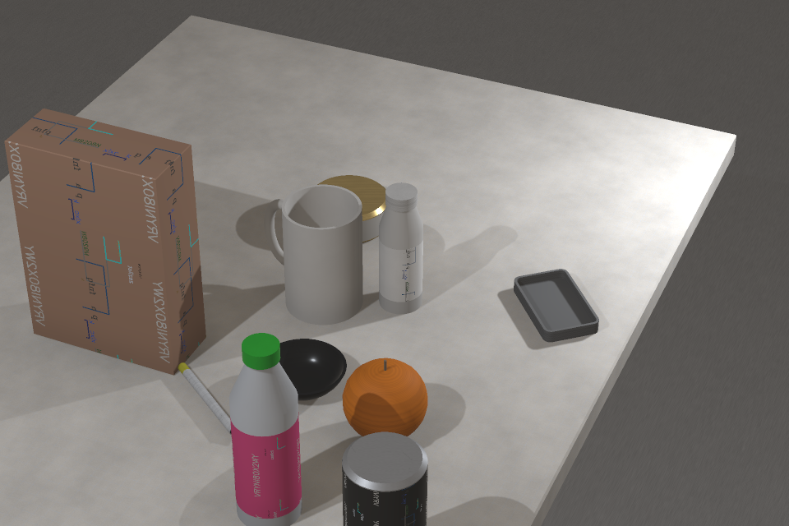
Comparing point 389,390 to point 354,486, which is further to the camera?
point 389,390

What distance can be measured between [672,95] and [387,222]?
2.024m

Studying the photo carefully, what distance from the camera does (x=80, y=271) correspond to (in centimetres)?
154.3

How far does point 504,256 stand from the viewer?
172.3cm

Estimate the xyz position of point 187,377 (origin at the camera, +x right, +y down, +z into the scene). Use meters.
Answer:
(-0.190, 0.105, 1.557)

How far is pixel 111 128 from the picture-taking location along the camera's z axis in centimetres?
150.8

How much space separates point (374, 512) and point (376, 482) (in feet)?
0.090

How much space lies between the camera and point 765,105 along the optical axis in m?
3.477

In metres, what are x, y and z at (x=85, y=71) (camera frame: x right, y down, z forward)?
(-0.651, -0.405, 3.581)

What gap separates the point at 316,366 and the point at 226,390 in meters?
0.087

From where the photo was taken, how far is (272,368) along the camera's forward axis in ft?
4.354

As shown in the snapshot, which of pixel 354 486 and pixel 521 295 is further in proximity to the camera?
pixel 521 295

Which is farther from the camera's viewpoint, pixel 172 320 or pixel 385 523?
pixel 172 320

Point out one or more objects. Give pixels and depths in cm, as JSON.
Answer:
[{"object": "pen", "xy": [205, 396], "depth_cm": 153.3}]

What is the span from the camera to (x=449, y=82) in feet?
6.591

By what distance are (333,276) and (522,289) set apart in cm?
19.9

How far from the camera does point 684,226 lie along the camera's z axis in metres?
1.769

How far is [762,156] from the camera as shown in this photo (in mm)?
3319
